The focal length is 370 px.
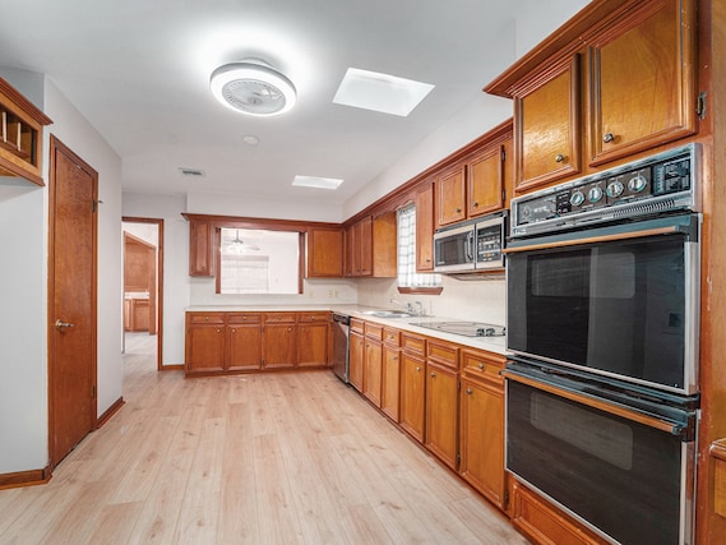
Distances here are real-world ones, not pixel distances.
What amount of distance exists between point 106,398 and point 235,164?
2.61 meters

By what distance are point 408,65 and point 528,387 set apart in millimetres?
1914

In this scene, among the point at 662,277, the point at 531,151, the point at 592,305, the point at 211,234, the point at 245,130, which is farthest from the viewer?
the point at 211,234

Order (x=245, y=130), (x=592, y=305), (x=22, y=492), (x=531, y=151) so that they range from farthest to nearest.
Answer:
(x=245, y=130), (x=22, y=492), (x=531, y=151), (x=592, y=305)

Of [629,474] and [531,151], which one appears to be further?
[531,151]

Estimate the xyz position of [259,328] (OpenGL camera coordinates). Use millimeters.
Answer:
(-1402, -758, -5016)

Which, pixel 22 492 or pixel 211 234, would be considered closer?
pixel 22 492

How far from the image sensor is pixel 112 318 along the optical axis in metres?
3.44

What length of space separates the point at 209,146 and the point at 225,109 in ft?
2.82

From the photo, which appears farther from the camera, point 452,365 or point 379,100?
point 379,100

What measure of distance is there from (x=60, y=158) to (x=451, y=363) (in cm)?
296

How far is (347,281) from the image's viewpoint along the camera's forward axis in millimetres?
6109

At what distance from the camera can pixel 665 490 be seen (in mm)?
1171

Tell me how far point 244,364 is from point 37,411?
275 cm

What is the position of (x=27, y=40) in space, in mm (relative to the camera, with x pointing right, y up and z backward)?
(-1836, 1270, -2003)

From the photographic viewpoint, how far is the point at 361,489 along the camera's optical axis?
7.33ft

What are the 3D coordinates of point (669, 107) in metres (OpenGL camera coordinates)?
(0.96, 0.52, -1.19)

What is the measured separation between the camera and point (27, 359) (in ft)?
7.36

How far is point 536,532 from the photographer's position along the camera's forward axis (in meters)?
1.71

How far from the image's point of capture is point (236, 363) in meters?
4.92

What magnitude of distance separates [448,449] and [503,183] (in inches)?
67.9

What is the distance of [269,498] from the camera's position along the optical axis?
212 cm

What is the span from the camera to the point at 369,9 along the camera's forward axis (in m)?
1.79
